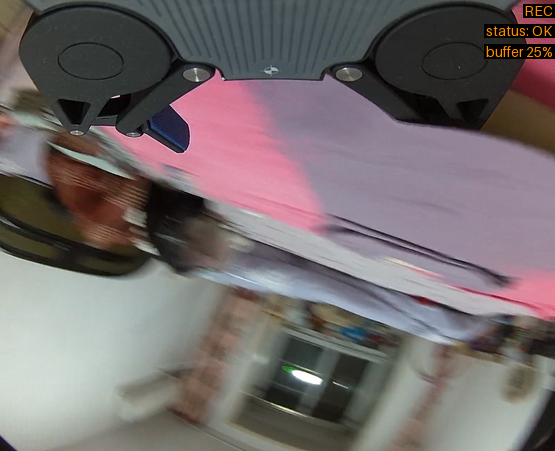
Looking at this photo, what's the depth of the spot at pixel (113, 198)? Approx. 0.68 m
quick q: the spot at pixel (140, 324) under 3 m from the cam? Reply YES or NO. YES
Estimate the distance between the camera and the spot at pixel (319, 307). Approx. 1.81 m
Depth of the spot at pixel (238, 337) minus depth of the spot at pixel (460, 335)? Approx. 1.39 m
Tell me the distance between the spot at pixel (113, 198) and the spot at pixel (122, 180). Approx. 0.06 m
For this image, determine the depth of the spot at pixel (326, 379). Approx. 2.79 m
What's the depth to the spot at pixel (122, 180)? Approx. 0.68 m
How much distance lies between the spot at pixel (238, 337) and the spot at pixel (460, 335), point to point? Approx. 1.93 m
